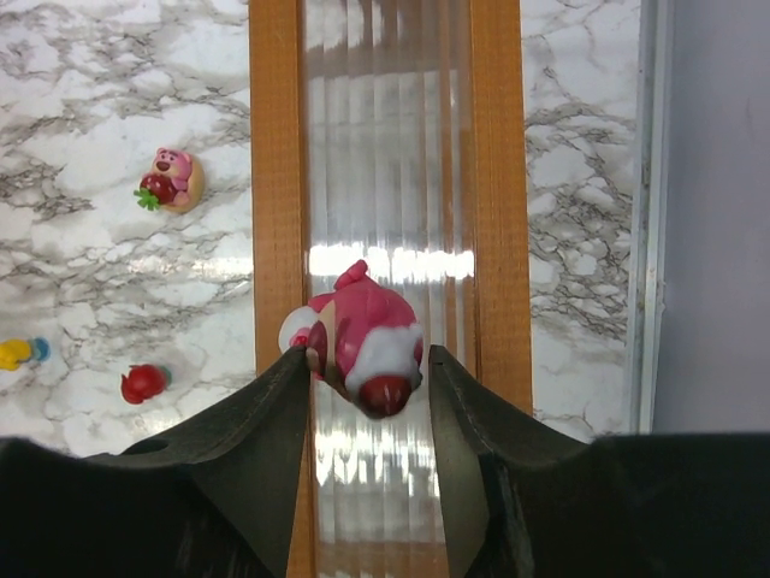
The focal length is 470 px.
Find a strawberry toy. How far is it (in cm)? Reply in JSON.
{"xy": [157, 192], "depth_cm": 44.3}
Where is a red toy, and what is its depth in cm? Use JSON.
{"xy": [359, 330], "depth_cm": 13.8}
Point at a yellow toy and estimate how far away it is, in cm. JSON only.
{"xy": [17, 352], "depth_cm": 46.2}
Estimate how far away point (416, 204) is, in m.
0.187
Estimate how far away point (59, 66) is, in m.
0.507
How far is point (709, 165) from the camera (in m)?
0.422
